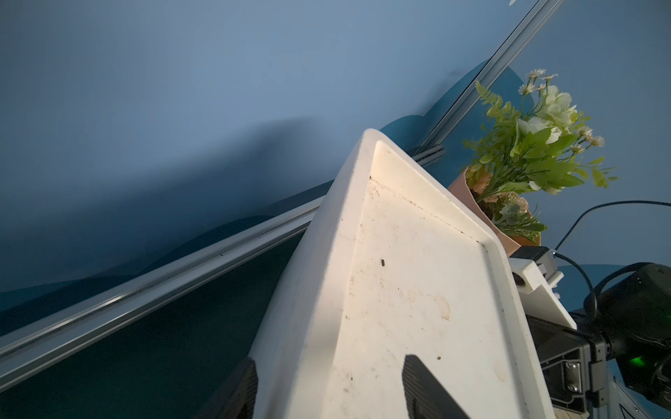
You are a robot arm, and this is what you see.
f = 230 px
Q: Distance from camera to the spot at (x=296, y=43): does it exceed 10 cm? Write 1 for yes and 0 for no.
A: 1
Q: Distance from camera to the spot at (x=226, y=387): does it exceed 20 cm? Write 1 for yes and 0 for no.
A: 0
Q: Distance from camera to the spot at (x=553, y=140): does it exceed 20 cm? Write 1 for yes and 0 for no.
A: 1
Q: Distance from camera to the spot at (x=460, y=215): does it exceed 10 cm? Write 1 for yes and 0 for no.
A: 1
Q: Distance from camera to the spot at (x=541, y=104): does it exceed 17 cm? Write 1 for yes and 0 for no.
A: 1
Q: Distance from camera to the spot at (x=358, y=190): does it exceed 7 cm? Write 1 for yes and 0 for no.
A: 1
